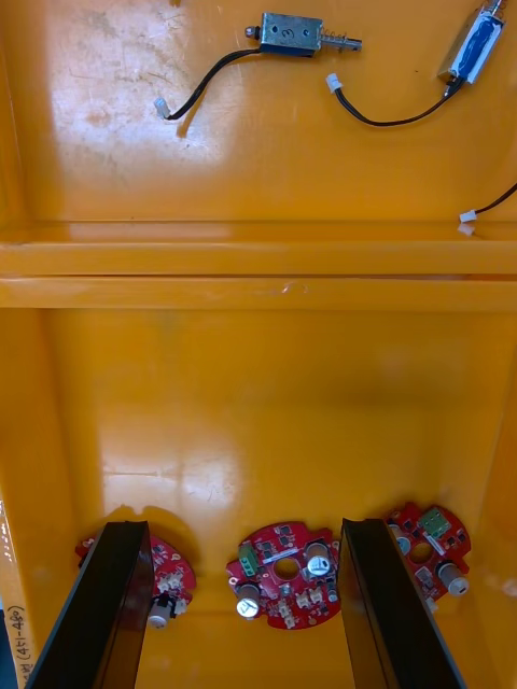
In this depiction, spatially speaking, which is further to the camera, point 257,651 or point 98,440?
point 257,651

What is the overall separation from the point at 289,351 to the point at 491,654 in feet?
0.88

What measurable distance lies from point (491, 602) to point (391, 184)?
1.003 feet

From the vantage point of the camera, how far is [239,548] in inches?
12.34

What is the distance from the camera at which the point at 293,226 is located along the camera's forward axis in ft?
0.78

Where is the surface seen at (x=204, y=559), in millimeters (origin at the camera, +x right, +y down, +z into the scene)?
(-34, 172, 321)

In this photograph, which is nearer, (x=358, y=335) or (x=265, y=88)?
(x=265, y=88)

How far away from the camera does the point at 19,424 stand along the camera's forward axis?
24.5 cm

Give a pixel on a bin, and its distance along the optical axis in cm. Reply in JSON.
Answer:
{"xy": [260, 409], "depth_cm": 28.1}

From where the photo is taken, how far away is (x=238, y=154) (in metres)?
0.23

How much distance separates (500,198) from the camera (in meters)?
0.23

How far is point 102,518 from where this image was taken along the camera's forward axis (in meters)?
0.31

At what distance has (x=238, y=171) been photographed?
0.24 m

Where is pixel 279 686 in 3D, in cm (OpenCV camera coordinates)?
(2.3, 25.8, 30.6)

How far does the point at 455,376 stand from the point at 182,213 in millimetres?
200

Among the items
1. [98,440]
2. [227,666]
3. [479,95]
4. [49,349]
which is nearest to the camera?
[479,95]

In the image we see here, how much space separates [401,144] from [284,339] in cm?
12.9

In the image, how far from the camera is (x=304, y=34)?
0.671ft
